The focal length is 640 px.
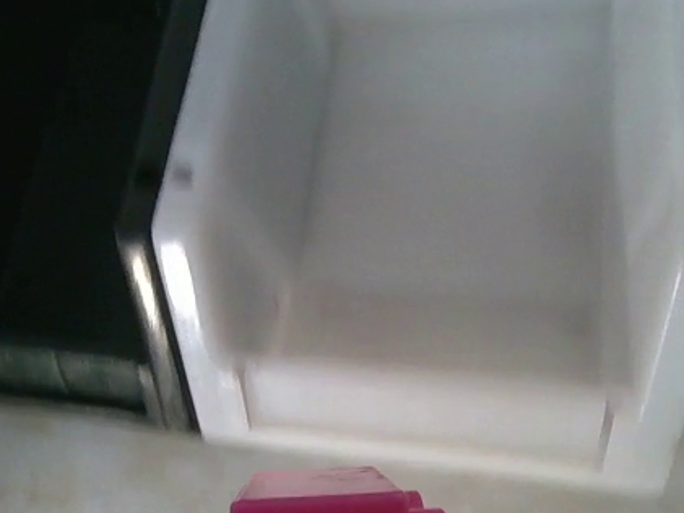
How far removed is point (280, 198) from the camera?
20.3 centimetres

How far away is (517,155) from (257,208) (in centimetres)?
9.6

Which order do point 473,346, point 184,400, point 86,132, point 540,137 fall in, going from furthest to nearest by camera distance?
point 86,132, point 540,137, point 473,346, point 184,400

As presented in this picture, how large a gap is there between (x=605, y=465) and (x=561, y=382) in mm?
45

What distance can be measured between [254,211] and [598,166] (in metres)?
0.117

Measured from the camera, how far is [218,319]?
16.1 centimetres

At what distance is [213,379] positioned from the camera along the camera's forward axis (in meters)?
0.165

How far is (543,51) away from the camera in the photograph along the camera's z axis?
0.785ft

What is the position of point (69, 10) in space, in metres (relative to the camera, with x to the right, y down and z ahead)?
(-0.112, -0.101, 0.268)

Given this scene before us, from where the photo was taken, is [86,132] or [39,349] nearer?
[39,349]

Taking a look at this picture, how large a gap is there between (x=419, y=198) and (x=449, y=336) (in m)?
0.051

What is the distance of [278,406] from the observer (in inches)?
6.53

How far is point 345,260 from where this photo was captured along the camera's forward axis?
0.221m

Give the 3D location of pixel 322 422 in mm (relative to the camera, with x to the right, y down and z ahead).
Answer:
(-5, 44, 165)

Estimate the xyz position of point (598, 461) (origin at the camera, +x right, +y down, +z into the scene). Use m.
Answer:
(0.061, 0.049, 0.150)

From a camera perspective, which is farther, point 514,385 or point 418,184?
point 418,184

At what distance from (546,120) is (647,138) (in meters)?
0.076

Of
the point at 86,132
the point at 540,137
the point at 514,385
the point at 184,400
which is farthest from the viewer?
the point at 86,132

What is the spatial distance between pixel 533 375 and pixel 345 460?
0.064 m

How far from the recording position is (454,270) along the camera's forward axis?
21.3 cm

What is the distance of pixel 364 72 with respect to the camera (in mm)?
251

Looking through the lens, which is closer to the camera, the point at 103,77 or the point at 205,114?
the point at 205,114

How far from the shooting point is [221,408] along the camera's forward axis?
0.169 meters
